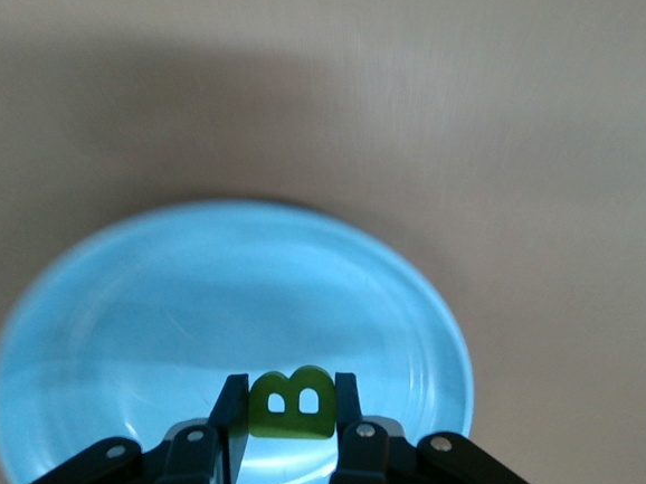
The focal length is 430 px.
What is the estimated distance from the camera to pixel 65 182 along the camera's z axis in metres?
0.161

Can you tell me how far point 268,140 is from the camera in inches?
6.39

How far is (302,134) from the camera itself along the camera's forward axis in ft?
0.534

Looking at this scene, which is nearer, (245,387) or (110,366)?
(245,387)

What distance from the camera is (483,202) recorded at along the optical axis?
7.00 inches

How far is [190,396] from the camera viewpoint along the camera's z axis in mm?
188

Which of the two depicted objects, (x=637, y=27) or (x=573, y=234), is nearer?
(x=637, y=27)

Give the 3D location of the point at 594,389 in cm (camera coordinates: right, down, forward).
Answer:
(13.5, 7.4, 21.5)

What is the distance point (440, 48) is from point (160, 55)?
10.0 cm

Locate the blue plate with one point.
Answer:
(127, 339)

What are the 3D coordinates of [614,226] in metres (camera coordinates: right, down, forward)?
(0.126, -0.007, 0.187)

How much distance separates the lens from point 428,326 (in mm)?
177

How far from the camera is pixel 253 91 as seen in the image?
15.6 cm

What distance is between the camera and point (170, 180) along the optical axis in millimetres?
164

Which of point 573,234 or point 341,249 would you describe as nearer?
point 341,249

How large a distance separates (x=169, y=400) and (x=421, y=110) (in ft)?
0.526

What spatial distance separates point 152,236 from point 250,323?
0.180 ft
